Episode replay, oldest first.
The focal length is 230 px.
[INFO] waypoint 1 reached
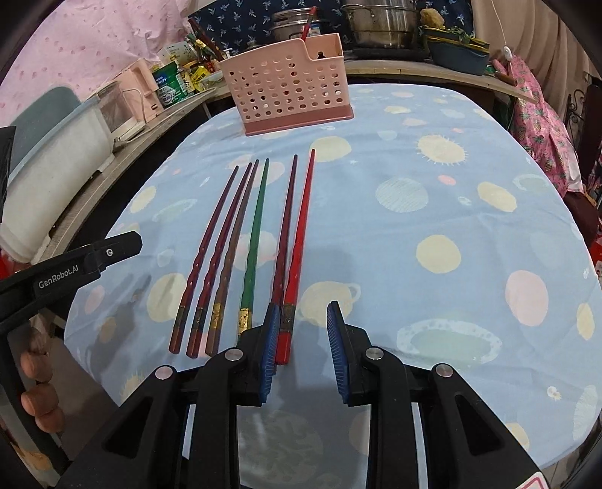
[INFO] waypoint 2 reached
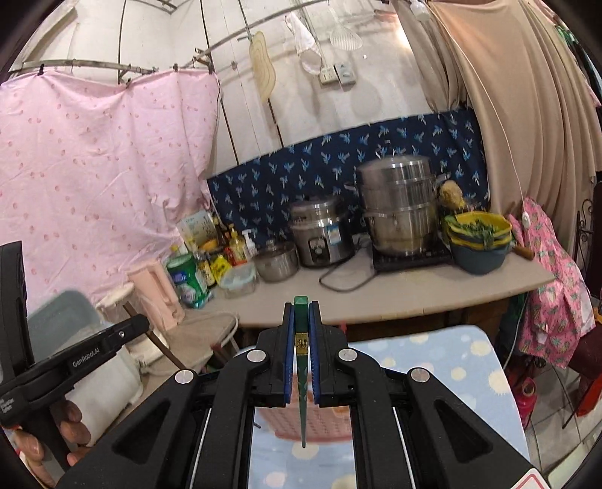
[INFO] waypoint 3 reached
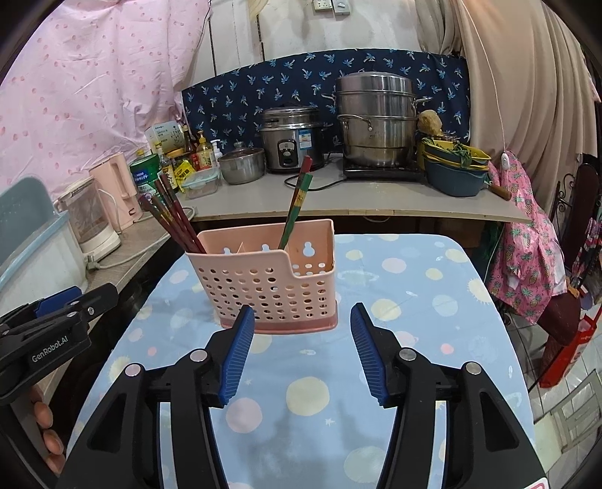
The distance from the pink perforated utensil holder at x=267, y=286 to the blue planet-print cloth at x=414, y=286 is 0.252 metres.
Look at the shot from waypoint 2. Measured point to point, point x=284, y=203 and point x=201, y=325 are 0.729 metres apart.
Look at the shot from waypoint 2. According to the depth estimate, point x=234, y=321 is 0.695 metres from the camera.
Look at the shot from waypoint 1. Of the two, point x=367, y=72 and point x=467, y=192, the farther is point x=367, y=72.
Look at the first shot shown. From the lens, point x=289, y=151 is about 0.283 metres away.
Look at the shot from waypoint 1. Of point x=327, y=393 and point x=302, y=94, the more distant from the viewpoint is point x=302, y=94.
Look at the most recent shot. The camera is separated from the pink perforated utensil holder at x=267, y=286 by 0.279 metres.
